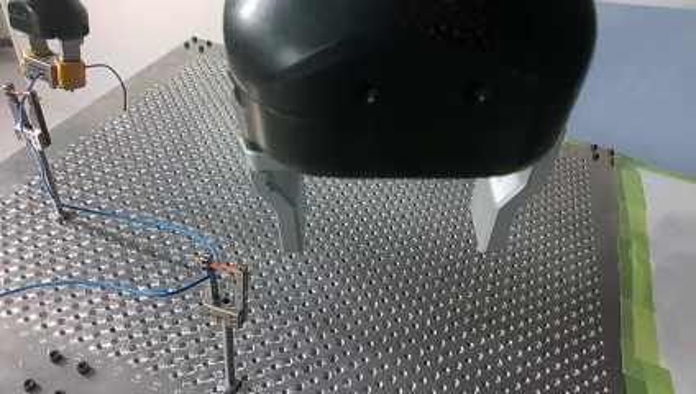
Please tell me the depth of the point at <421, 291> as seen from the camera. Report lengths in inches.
22.9 in
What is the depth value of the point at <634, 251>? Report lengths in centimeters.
68.5 cm
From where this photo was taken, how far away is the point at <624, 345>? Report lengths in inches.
22.1 in
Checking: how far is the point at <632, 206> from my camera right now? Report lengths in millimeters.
766 mm
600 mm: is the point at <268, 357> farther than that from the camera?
No
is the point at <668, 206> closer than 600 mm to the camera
No
